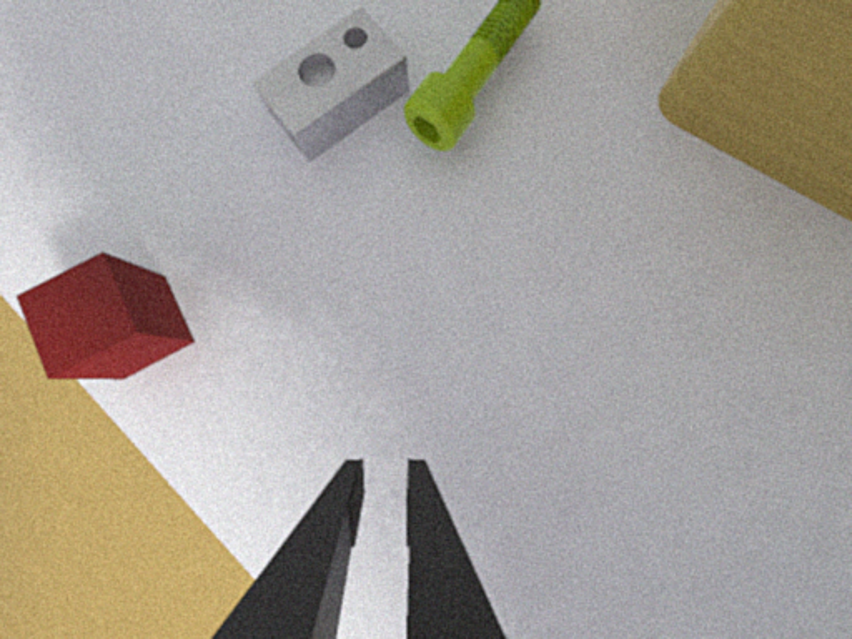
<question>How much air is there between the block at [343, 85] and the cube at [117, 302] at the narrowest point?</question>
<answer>about 0.09 meters</answer>
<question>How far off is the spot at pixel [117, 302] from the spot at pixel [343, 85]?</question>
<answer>about 0.14 meters</answer>
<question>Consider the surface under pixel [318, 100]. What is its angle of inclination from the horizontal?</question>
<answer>about 0 degrees</answer>
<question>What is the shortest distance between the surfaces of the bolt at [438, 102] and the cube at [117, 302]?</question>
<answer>about 0.15 meters</answer>
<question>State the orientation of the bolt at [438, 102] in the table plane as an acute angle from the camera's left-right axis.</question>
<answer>about 56 degrees</answer>
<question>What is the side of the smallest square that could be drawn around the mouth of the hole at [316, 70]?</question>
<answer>about 0.02 meters</answer>
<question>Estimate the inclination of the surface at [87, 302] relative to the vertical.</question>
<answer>about 90 degrees</answer>
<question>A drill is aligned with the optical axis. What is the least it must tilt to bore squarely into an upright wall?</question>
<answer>about 81 degrees</answer>
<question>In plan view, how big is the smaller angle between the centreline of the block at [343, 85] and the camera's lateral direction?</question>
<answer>about 38 degrees</answer>
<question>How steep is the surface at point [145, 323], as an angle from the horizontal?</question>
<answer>about 90 degrees</answer>
